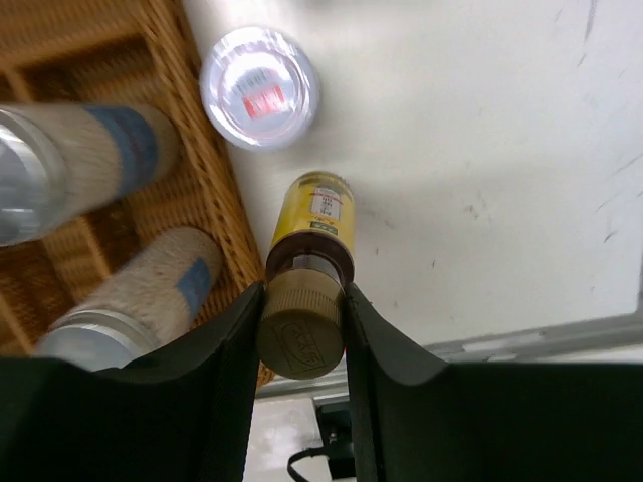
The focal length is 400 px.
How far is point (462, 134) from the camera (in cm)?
30.3
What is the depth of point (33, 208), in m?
0.164
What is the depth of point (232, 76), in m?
0.202
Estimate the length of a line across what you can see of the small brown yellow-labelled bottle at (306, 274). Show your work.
True size ≈ 3.6 cm
Edges: (266, 269), (352, 281)
Apparent size = √((352 − 266)² + (281 − 269)²) = 87 px
